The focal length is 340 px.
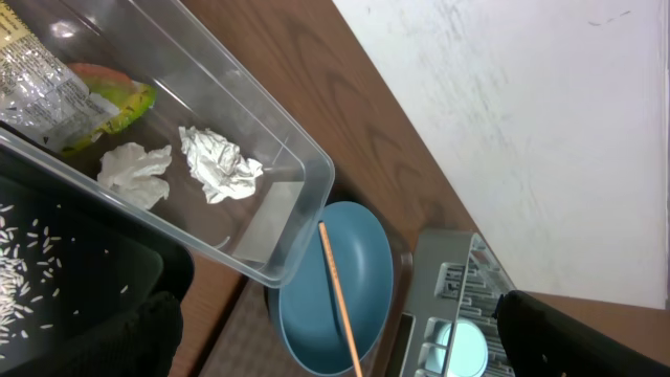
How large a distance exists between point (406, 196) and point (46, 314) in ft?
1.676

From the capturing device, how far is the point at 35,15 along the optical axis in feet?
0.807

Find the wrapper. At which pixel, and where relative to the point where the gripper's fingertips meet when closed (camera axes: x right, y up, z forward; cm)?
(110, 105), offset (-16.8, 9.6, 15.5)

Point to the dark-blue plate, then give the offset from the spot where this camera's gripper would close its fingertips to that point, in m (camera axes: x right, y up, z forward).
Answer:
[366,263], offset (0.043, -0.073, 0.399)

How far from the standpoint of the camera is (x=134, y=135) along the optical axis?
285mm

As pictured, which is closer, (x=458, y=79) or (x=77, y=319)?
(x=77, y=319)

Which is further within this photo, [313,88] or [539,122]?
[539,122]

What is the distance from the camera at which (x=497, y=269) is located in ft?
2.216

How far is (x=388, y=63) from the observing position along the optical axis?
1.811ft

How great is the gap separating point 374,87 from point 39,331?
0.501 m

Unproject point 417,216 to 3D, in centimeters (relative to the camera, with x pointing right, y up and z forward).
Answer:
(15.0, -5.1, 64.5)

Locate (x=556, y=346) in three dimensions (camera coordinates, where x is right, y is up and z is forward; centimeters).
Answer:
(4.5, -3.2, 6.9)

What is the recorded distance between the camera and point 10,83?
0.701ft

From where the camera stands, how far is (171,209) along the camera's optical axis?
1.001ft

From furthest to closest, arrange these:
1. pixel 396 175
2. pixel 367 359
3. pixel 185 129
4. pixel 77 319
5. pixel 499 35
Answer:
pixel 396 175, pixel 367 359, pixel 499 35, pixel 185 129, pixel 77 319

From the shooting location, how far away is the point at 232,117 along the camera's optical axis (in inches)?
12.44

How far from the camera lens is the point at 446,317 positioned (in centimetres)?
53.1

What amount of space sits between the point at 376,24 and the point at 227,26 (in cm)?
23.4

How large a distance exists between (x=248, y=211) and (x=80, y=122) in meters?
0.169
